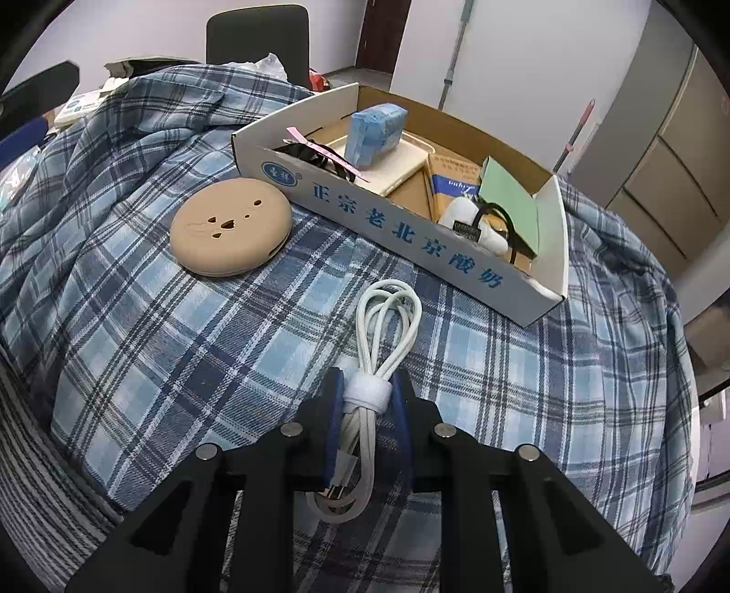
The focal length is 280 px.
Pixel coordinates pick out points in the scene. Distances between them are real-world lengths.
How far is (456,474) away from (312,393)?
80 mm

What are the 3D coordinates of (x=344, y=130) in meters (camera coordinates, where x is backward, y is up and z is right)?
(-0.244, 0.176, -0.020)

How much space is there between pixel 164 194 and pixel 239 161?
75 millimetres

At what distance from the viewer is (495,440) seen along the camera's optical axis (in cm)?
12.2

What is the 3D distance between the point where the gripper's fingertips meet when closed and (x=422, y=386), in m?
0.03

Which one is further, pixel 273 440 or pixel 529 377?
pixel 529 377

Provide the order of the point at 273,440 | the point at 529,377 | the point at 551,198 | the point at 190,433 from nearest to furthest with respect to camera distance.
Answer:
1. the point at 273,440
2. the point at 190,433
3. the point at 529,377
4. the point at 551,198

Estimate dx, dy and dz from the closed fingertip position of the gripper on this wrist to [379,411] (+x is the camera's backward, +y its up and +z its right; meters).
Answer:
(0.025, -0.005, 0.005)

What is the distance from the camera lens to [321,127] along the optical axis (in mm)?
241

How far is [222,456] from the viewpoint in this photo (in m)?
0.06

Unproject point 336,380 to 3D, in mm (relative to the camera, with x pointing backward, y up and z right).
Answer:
(-104, -29, -11)

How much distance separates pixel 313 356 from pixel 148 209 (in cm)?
18.1

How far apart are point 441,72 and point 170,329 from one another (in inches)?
51.98

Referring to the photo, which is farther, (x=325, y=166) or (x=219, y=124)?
(x=219, y=124)

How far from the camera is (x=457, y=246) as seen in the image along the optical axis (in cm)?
14.0

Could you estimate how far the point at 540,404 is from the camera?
0.446 feet

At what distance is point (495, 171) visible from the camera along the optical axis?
0.21 metres

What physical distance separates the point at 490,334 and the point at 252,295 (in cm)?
13.9

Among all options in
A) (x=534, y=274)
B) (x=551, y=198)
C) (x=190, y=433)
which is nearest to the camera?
(x=190, y=433)

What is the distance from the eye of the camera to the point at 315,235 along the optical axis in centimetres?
17.0

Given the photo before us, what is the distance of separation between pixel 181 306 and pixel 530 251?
24.2cm

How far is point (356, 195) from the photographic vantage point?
146mm

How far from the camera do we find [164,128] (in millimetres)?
185

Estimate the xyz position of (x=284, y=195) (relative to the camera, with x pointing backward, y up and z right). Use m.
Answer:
(-0.167, 0.071, -0.052)

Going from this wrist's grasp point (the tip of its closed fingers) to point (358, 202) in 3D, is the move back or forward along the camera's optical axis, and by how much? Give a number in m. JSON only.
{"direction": "forward", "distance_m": 0.021}

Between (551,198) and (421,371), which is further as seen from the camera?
(551,198)

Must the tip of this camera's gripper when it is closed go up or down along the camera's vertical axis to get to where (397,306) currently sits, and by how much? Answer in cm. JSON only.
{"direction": "up", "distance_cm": 3.6}
